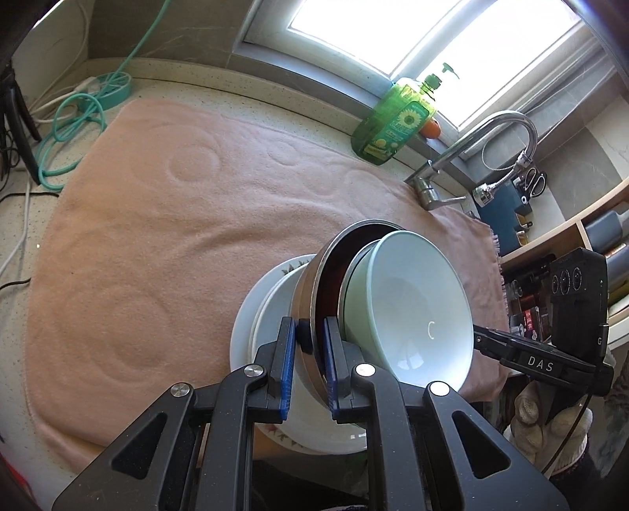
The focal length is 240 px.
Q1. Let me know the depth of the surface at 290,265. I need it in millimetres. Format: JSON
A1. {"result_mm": 228}

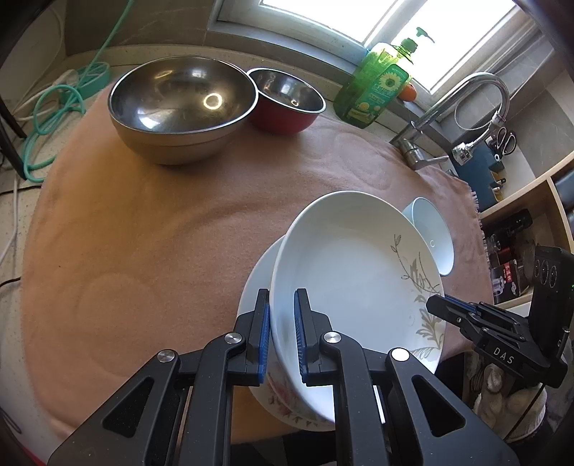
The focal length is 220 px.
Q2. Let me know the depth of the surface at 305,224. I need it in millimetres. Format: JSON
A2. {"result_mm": 144}

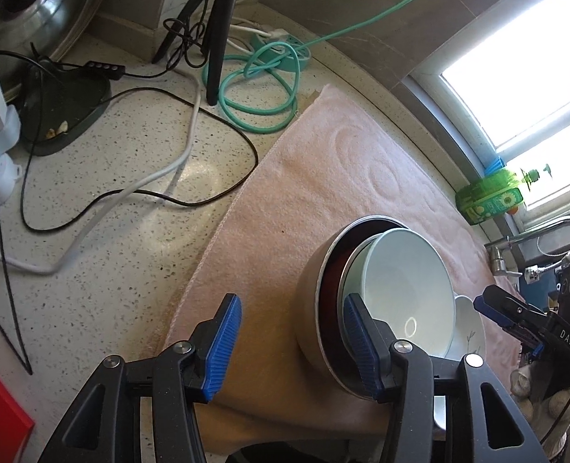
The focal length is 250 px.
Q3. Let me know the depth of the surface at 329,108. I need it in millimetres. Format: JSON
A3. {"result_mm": 316}

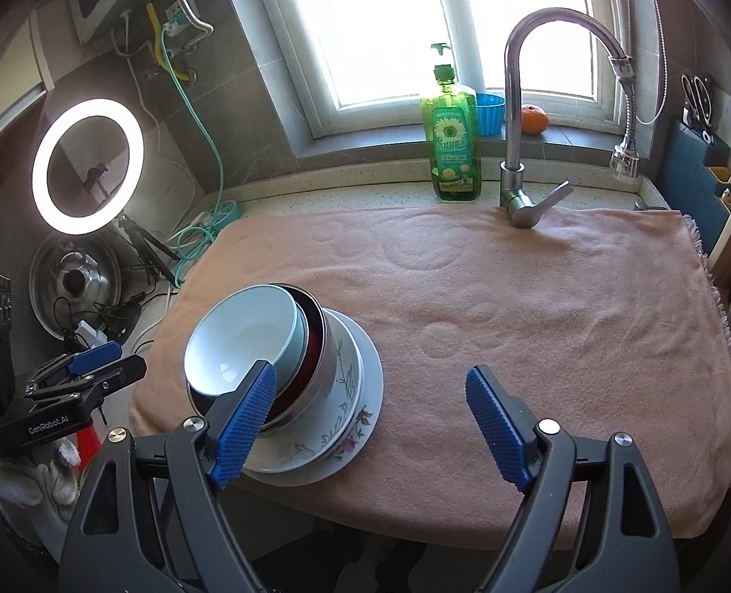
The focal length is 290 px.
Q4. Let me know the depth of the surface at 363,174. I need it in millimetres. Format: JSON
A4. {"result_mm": 582}

